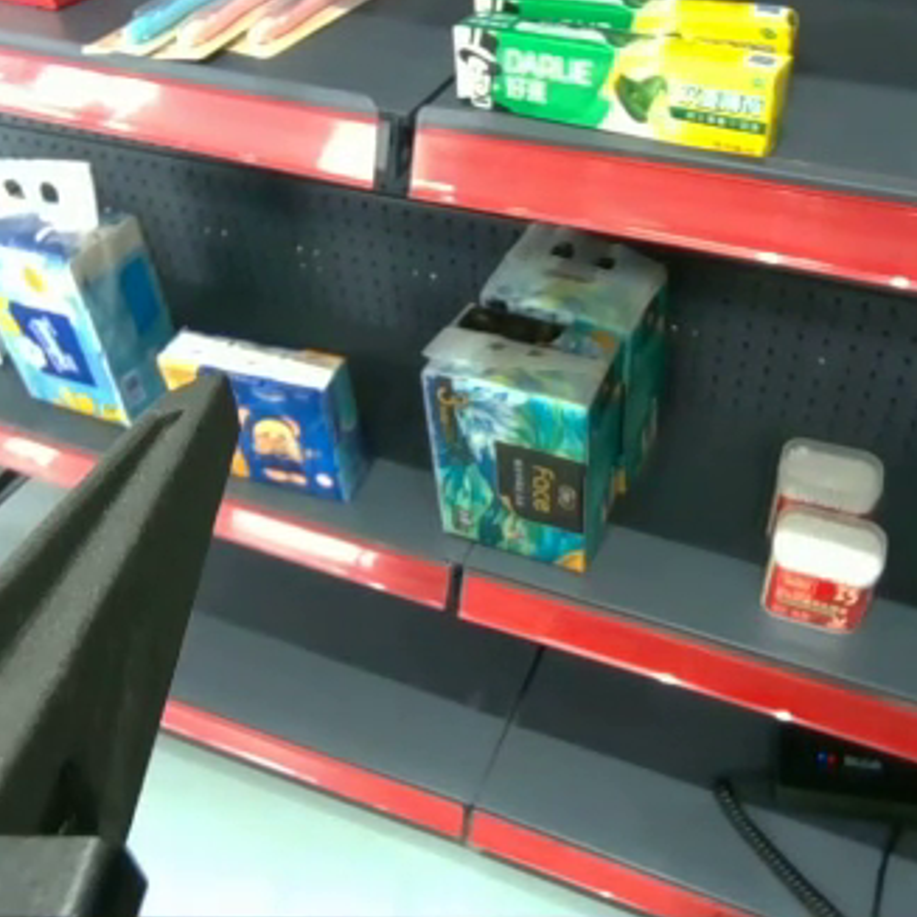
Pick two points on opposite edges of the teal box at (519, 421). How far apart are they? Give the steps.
Actual size ≈ 19.4 cm
Endpoints: (498, 549), (536, 320)
Apparent size = √((536 - 498)² + (549 - 320)²) = 232 px
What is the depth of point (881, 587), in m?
0.756
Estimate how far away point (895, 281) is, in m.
0.450
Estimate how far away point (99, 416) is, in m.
0.860
